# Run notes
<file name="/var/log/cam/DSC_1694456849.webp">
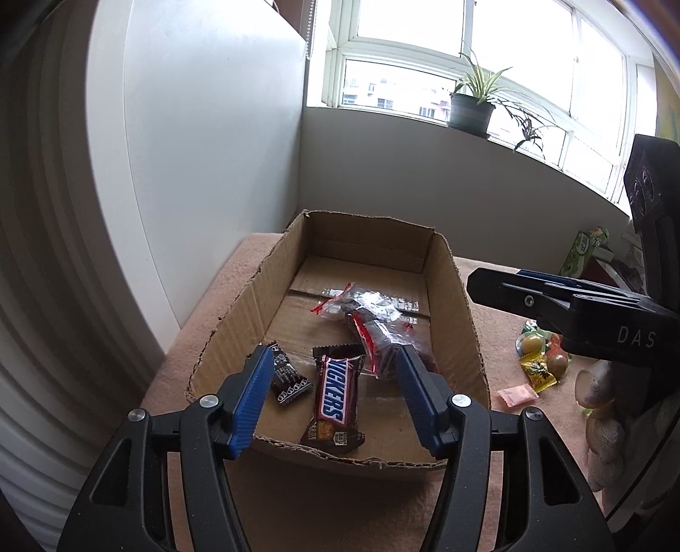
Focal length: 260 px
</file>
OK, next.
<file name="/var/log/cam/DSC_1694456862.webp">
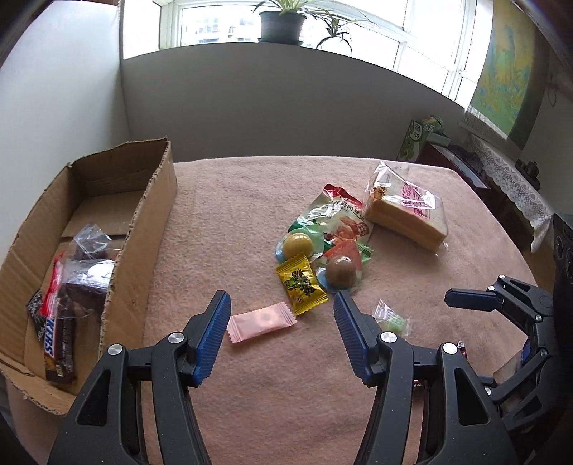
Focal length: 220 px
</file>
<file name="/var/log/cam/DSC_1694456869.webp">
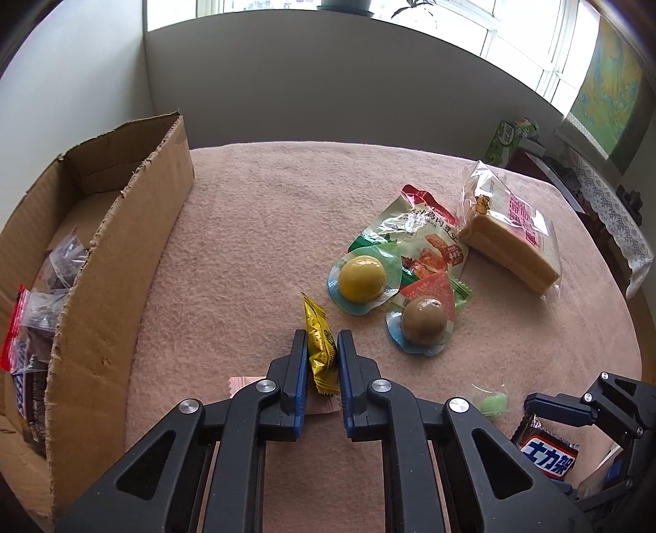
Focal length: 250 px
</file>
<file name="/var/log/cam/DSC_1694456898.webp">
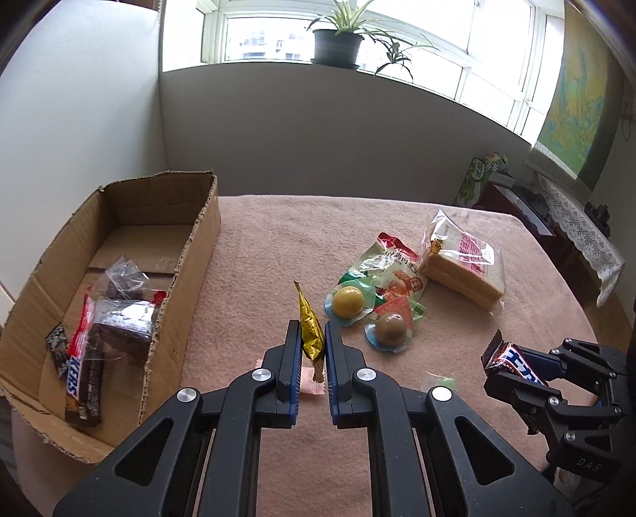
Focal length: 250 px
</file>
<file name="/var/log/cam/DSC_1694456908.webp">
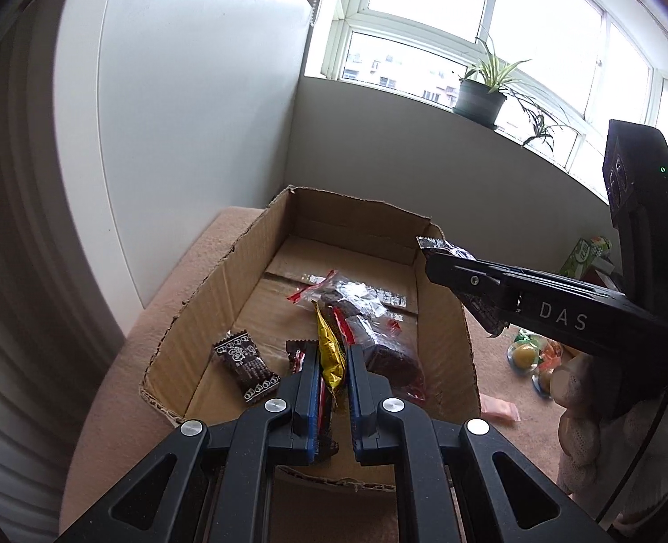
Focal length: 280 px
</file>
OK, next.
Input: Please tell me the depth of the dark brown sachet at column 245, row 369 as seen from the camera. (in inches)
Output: 6.4 inches.
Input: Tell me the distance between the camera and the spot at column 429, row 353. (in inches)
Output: 7.7 inches.
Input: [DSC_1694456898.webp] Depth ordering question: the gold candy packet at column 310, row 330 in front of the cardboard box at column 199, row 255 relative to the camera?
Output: Yes.
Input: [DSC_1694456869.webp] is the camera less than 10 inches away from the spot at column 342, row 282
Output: Yes.
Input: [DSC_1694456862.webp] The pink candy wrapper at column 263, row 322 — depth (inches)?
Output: 5.7 inches.
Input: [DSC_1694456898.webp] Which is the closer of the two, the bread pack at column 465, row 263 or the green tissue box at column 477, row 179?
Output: The bread pack.
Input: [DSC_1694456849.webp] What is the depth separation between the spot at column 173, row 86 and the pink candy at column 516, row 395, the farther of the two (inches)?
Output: 1.5 inches.
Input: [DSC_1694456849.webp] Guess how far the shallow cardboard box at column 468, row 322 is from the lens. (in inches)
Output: 6.8 inches.
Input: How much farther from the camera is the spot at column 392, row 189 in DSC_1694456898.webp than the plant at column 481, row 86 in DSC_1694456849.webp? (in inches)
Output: 12.5 inches.
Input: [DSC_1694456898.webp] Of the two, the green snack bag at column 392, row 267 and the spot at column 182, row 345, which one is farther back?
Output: The green snack bag at column 392, row 267.
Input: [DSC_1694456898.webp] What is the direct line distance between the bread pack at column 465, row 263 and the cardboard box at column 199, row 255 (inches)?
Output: 9.7 inches.
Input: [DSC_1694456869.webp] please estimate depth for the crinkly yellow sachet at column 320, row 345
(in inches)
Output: 4.3 inches.
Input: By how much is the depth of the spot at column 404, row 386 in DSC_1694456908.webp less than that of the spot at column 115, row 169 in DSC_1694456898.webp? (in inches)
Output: 6.5 inches.
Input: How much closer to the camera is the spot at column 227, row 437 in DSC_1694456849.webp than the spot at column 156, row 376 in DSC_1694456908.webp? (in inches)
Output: 1.8 inches.
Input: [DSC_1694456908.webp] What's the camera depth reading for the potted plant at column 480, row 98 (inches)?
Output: 21.9 inches.
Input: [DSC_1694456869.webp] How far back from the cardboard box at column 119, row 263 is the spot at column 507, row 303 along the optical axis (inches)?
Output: 2.5 inches.
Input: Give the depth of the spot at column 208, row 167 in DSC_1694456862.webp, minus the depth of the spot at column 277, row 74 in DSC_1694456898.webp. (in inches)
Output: -8.9 inches.
